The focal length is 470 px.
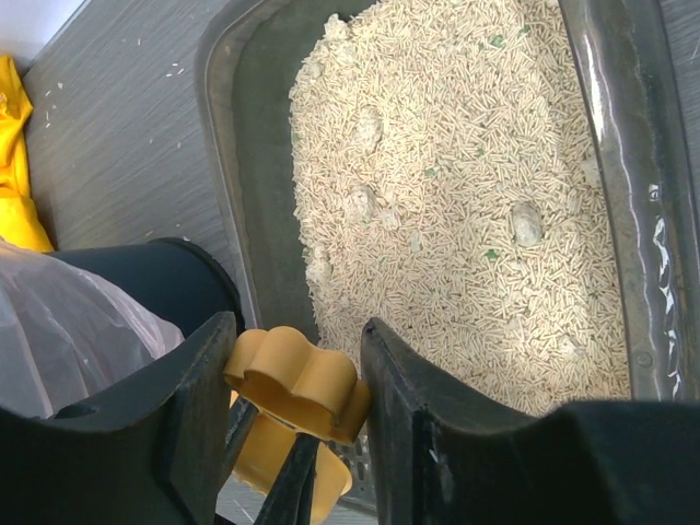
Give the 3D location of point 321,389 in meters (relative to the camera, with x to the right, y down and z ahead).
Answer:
(-0.008, 0.033, 0.121)

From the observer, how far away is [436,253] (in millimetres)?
318

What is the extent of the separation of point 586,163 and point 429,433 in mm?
246

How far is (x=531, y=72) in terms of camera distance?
28.3cm

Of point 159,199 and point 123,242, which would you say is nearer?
point 159,199

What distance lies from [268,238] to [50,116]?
1.434ft

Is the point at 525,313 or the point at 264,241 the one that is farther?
the point at 264,241

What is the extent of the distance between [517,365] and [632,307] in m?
0.105

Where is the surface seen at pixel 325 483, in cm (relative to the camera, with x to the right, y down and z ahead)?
(-1.2, 10.1, 21.4)

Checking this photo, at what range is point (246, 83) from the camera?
345 millimetres

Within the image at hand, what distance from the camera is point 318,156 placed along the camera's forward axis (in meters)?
0.364

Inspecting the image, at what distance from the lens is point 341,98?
0.344 meters

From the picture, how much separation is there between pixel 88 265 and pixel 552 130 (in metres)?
0.349

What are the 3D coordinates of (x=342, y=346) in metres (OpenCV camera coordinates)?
(-0.006, 0.065, 0.369)

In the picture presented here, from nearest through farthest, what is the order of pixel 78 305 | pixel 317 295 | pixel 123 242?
pixel 78 305
pixel 317 295
pixel 123 242

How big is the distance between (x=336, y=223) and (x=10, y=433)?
0.326 m

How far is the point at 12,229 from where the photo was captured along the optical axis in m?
0.563

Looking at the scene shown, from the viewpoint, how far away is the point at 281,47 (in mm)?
346

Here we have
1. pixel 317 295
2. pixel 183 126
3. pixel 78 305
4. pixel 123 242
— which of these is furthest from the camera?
pixel 123 242

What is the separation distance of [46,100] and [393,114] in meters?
0.511

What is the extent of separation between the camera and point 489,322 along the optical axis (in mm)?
307

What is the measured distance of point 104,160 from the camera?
20.90 inches

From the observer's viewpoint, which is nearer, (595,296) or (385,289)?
(595,296)
